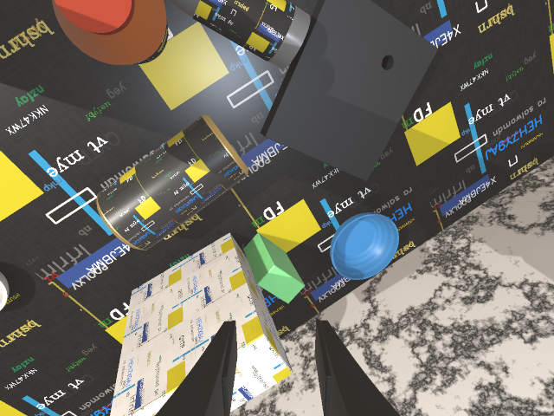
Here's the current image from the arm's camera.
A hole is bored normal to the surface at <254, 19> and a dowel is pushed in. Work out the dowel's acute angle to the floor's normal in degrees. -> roughly 14°
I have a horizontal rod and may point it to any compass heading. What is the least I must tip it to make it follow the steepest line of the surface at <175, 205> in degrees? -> roughly 12°
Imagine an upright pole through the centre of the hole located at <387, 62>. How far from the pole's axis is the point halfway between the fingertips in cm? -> roughly 20.1cm
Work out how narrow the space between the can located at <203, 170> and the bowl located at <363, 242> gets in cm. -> roughly 13.2cm
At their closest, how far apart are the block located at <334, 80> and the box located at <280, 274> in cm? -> roughly 10.3cm
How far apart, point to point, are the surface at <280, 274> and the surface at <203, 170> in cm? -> roughly 12.5cm
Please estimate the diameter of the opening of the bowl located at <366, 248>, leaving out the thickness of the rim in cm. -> roughly 8.4cm
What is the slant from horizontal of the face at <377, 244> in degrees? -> roughly 42°
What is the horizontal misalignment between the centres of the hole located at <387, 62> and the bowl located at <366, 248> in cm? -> roughly 20.2cm
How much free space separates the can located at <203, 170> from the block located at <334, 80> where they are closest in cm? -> roughly 3.1cm
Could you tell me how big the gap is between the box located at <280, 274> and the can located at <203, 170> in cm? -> roughly 7.7cm
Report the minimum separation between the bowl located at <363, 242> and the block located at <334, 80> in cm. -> roughly 3.7cm
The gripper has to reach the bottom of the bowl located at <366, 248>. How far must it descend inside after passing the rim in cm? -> roughly 2.5cm
